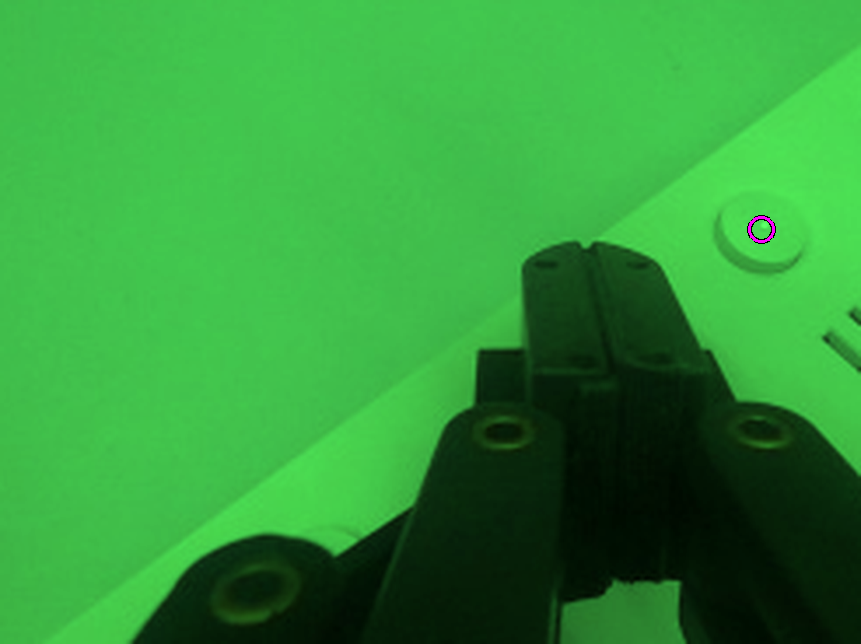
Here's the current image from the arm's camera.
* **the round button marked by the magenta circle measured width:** 0.015 m.
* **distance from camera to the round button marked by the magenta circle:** 0.125 m.
